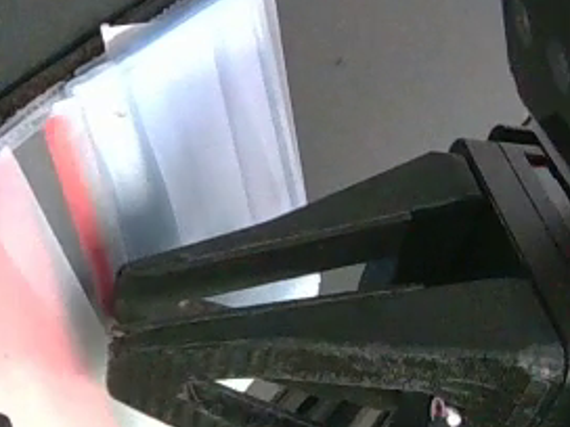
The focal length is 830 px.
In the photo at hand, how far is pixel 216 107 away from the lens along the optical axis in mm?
195

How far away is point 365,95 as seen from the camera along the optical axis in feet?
1.012

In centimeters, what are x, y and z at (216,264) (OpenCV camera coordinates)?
(-1.4, 1.0, 16.9)

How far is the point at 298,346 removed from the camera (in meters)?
0.149

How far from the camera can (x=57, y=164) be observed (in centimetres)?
15.3

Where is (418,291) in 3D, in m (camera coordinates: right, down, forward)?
(0.024, 0.014, 0.152)

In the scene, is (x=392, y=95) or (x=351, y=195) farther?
(x=392, y=95)

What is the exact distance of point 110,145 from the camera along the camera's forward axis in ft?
0.540

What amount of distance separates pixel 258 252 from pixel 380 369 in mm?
37

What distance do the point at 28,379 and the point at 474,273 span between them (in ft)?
0.304

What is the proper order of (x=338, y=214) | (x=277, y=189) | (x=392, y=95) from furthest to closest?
(x=392, y=95) > (x=277, y=189) > (x=338, y=214)

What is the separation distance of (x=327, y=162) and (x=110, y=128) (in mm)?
129

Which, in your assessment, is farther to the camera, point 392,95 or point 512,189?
point 392,95

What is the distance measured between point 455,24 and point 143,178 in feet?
0.897

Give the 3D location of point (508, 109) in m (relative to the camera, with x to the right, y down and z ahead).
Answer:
(0.138, -0.065, 0.524)

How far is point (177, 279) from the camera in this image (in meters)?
0.169

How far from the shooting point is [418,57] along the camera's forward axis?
0.362m

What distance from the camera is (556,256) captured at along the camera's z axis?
0.159 m

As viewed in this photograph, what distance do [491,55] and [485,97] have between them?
0.028m

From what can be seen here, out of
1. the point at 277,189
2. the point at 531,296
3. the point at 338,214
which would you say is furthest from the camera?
the point at 277,189

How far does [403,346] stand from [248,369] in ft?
0.096

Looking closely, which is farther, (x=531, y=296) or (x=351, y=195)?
(x=351, y=195)

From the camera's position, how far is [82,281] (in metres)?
0.161
